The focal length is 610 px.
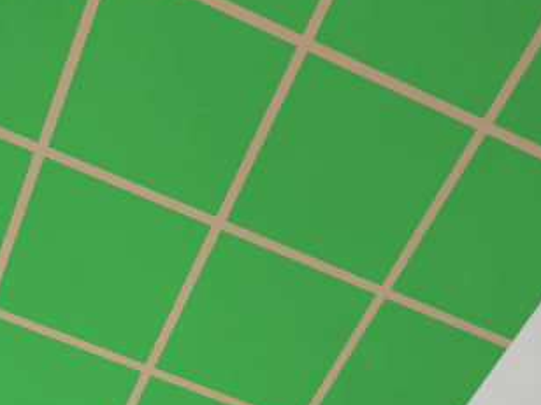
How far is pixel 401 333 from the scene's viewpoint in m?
0.184

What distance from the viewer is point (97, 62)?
15.1 centimetres

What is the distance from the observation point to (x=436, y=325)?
7.27 inches

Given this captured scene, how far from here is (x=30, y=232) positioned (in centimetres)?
16.2

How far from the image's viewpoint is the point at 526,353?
19.2 centimetres

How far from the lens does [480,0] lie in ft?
0.519

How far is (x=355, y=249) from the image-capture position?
175mm

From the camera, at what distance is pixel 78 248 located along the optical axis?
0.542 feet

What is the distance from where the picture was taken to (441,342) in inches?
7.35
